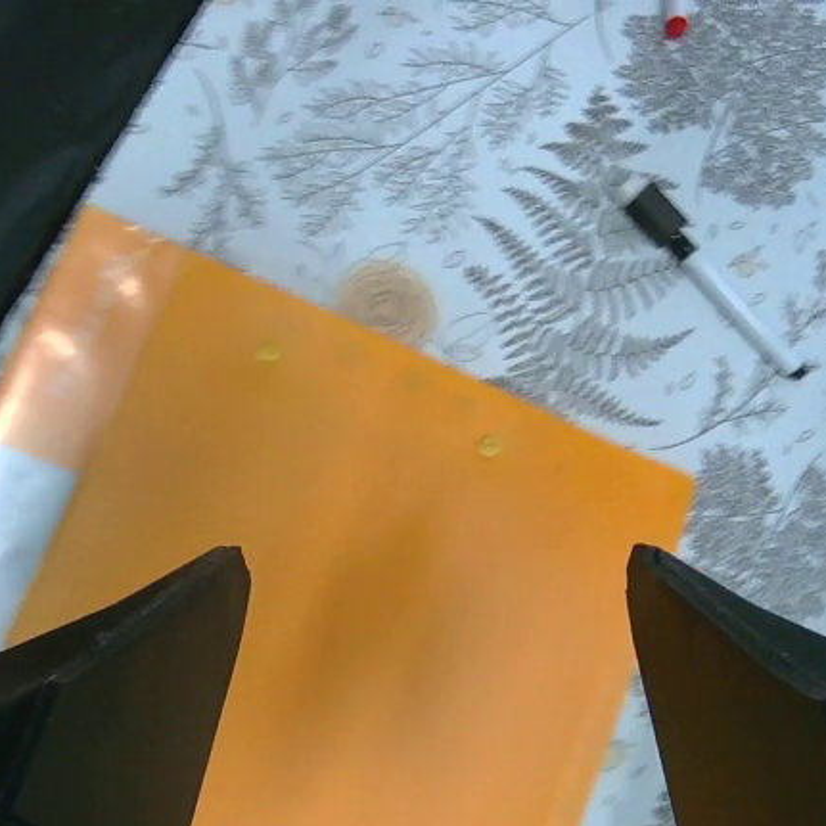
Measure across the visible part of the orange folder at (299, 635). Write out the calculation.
True size ≈ 21.1 cm
Edge pixels: (60, 530), (596, 767)
Apparent size = √((596 − 60)² + (767 − 530)²) = 586 px
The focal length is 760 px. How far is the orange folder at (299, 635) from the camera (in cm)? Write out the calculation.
Distance from the camera = focal length × true size ÷ apparent size = 760 × 21.1 ÷ 586 = 27.4 cm
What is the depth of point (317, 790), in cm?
26.1
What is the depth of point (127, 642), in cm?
9.3
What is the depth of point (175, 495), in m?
0.255
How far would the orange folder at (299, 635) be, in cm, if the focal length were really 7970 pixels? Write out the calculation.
Distance from the camera = focal length × true size ÷ apparent size = 7970 × 21.1 ÷ 586 = 287.0 cm
